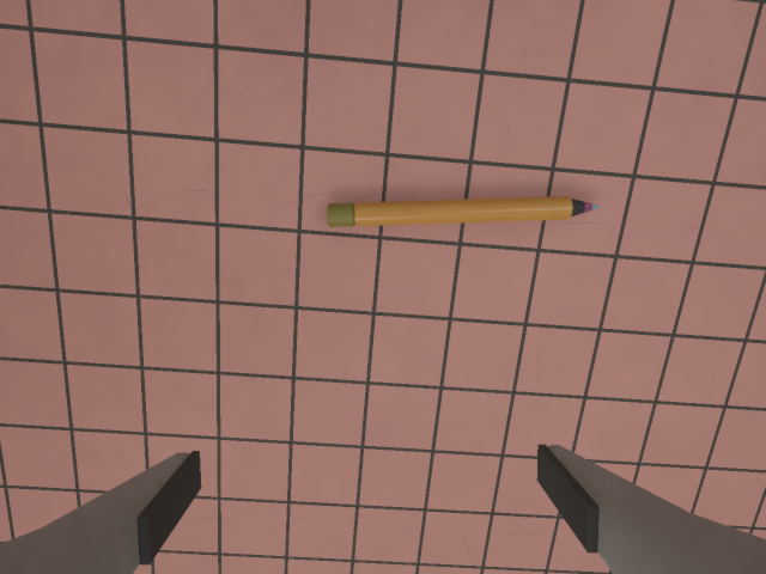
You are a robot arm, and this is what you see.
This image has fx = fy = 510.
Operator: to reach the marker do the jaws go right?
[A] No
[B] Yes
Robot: B
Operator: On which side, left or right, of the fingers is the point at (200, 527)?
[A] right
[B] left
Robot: B
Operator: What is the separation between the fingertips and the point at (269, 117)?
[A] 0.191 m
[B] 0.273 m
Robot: A
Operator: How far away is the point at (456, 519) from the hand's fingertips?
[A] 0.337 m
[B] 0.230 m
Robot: B
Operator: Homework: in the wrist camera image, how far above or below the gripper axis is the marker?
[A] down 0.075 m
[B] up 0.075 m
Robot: B
